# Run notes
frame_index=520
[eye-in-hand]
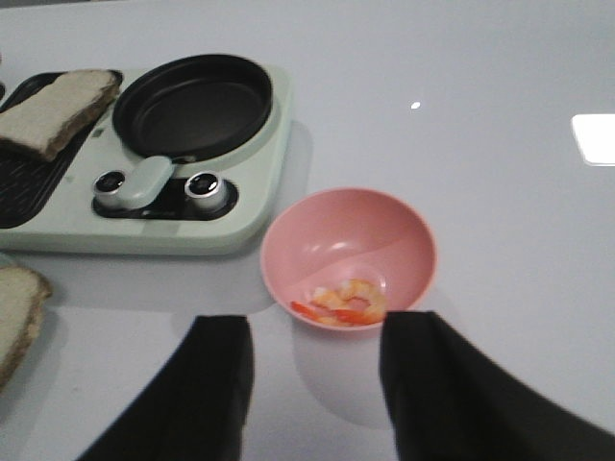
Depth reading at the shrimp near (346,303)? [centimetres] Its depth is about 36.5cm.
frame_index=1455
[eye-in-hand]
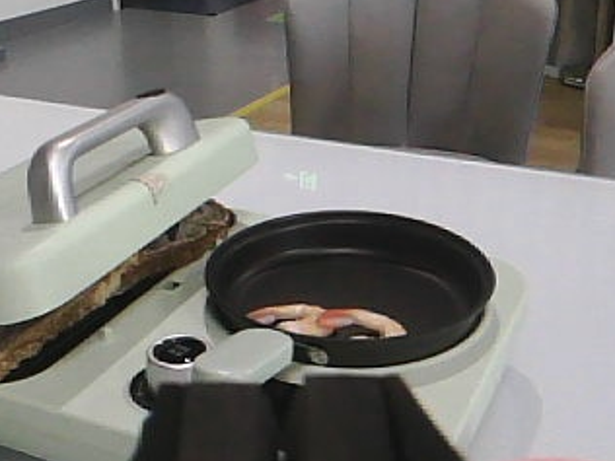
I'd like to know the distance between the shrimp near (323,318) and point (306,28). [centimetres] Roughly 130.8cm.
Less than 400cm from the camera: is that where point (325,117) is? Yep.
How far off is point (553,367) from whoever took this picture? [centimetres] That's 60.3cm.
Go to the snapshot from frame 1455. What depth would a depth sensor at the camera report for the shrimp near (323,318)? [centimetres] Its depth is about 51.7cm.
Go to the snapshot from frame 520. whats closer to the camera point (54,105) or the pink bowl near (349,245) The pink bowl near (349,245) is the nearer one.
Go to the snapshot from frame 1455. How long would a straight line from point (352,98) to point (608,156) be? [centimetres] Around 68.3cm.
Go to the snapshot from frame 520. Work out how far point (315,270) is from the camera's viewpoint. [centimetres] That's 40.1cm.
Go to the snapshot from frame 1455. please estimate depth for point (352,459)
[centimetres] 9.7cm from the camera.
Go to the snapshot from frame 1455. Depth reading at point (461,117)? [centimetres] Looks like 182.7cm.
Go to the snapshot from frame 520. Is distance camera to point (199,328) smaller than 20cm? Yep.
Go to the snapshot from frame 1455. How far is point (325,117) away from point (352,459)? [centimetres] The distance is about 175.0cm.
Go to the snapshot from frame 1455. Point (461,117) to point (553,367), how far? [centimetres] About 126.8cm apart.
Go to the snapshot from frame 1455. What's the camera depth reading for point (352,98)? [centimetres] I'd say 184.9cm.
